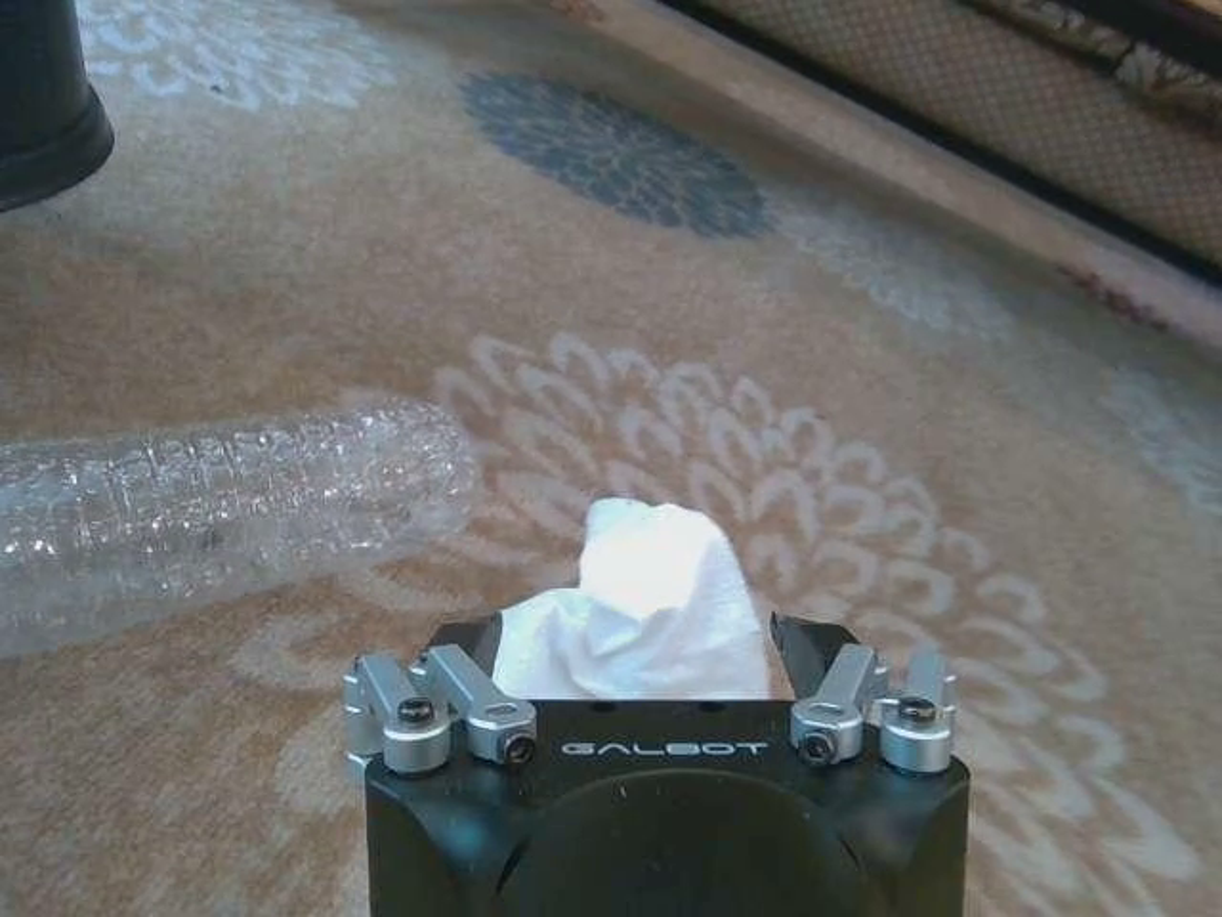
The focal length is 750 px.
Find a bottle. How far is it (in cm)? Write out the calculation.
Location: (212, 505)
Endpoints: (222, 423), (241, 592)
Span in pixels = sqrt((241 - 222)^2 + (592 - 423)^2) = 170 px
Real span: about 5.9 cm
Depth = focal length * real span / span in pixels = 750 * 5.9 / 170 = 26.0 cm
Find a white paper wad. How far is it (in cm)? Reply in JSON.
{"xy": [640, 616], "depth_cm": 26.7}
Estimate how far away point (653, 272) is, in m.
0.622
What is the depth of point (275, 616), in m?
0.276
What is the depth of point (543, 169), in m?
0.705
